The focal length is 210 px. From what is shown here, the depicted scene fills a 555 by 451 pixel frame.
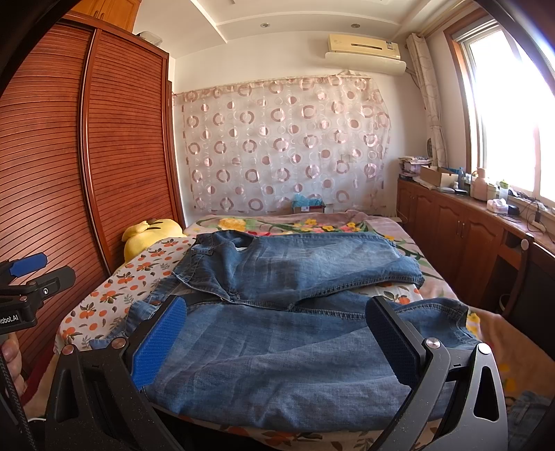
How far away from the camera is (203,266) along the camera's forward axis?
1.097 ft

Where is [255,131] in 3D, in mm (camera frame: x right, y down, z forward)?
(-206, -1064, 1971)

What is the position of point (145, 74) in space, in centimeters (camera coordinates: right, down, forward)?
(-72.4, -91.8, 78.9)

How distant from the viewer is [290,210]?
219.9cm

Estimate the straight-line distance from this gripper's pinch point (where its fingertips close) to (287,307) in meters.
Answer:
0.129

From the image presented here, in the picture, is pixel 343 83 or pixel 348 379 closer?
pixel 348 379

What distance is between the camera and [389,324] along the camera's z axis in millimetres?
82

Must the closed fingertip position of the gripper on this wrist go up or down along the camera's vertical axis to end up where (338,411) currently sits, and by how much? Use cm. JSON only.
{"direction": "down", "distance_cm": 8.6}

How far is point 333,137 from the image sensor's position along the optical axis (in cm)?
192.7

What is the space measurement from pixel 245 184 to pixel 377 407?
2.194 meters

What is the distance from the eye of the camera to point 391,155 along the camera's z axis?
190.1cm

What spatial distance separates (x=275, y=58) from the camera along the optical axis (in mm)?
1664

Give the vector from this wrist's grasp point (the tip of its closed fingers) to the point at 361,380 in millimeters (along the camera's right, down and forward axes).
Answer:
(69, 79, 17)

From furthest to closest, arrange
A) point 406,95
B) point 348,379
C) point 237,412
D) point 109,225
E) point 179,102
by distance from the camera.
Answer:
point 179,102 → point 406,95 → point 109,225 → point 348,379 → point 237,412

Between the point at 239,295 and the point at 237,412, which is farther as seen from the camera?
the point at 239,295

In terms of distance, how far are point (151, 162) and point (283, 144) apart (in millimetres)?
1320

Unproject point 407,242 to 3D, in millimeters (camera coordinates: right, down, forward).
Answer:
(687, 11, 1024)

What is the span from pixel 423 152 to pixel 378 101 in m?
0.710

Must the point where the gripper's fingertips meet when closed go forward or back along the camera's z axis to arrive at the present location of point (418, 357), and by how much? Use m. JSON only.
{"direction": "back", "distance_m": 0.070}

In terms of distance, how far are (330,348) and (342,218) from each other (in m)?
1.333

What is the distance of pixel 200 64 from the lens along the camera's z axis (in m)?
1.732

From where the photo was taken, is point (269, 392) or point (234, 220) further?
point (234, 220)

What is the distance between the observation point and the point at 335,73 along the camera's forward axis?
5.486 ft

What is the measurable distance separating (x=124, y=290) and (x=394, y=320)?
0.414 m

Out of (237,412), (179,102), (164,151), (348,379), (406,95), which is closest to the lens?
(237,412)

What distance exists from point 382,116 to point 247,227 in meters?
1.758

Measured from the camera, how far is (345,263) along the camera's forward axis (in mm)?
328
